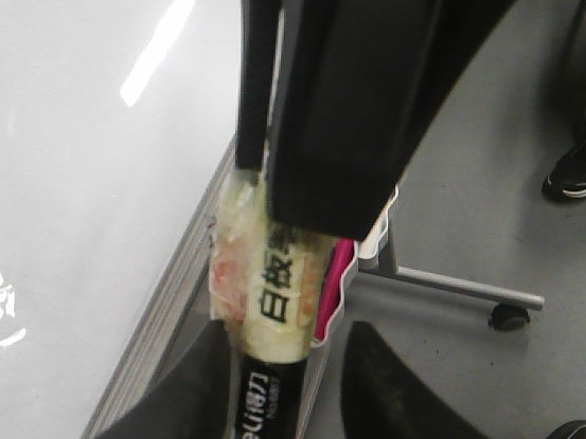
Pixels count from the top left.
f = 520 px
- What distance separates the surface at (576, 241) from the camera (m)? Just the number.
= 1.165
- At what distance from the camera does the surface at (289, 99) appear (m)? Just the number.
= 0.095
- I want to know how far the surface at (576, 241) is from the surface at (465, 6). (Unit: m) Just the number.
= 1.231
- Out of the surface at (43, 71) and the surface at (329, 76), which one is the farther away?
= surface at (43, 71)
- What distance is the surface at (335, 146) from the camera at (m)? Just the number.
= 0.094
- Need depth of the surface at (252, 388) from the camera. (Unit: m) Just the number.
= 0.112
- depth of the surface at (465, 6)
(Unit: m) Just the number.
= 0.090
